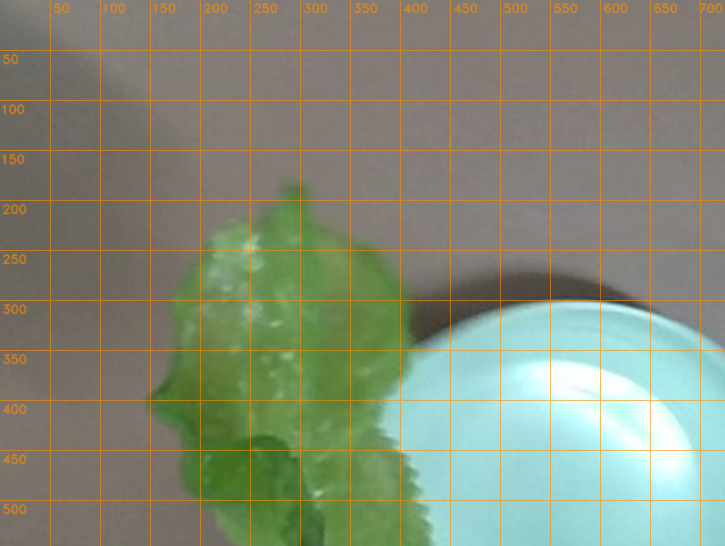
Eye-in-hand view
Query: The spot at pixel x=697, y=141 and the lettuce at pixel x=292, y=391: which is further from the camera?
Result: the spot at pixel x=697, y=141
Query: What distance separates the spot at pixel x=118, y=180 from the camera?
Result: The camera is 37.4 cm from the spot at pixel x=118, y=180.
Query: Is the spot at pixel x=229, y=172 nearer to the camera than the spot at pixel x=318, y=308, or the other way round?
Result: Pretty sure it's the spot at pixel x=318, y=308.
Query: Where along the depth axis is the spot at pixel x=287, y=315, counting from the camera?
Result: 18.4 cm.
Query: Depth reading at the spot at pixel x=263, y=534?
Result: 17.0 cm.
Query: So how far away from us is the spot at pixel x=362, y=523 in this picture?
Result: I'd estimate 17.6 cm.
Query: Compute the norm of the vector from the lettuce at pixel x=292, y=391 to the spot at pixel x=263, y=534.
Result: That's roughly 2.5 cm.
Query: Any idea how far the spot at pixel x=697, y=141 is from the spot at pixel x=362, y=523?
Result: It comes to 28.0 cm.
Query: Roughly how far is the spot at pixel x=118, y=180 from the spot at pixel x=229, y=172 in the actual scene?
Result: It's about 4.1 cm.
